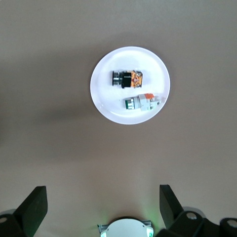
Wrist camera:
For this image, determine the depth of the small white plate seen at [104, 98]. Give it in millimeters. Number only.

469

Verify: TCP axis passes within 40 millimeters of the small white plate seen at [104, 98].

no

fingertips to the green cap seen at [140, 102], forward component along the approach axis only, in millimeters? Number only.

287

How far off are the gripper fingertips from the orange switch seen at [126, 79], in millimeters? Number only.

303

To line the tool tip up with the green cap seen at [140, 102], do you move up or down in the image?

up

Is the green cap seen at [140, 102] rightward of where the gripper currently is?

yes

